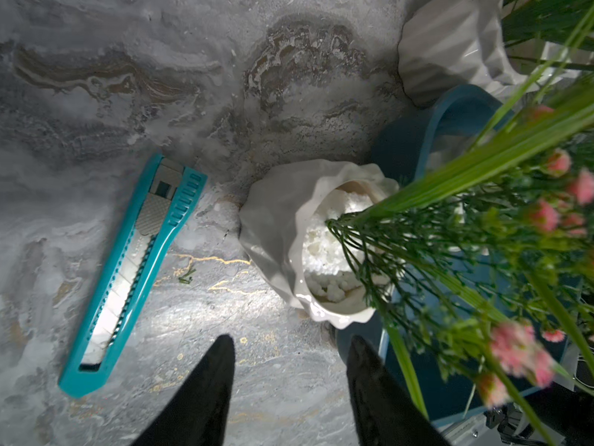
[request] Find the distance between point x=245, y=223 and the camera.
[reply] 16.5 cm or so.
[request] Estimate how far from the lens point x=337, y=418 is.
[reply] It's about 26.0 cm away.
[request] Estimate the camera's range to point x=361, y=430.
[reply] Roughly 8.4 cm.
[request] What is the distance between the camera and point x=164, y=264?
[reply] Estimated at 16.4 cm.
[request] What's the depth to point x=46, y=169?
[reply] Estimated at 13.0 cm.
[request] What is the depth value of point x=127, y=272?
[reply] The depth is 14.7 cm.
